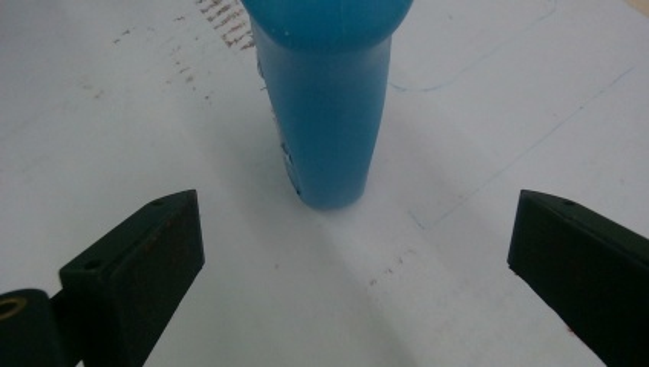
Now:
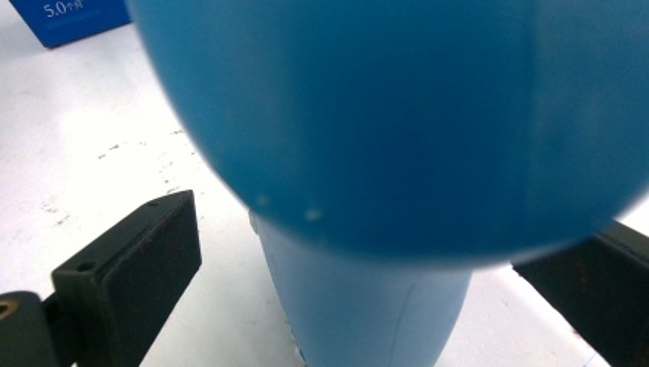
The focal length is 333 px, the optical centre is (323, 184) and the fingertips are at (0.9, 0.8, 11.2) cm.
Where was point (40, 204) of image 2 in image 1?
[76, 82]
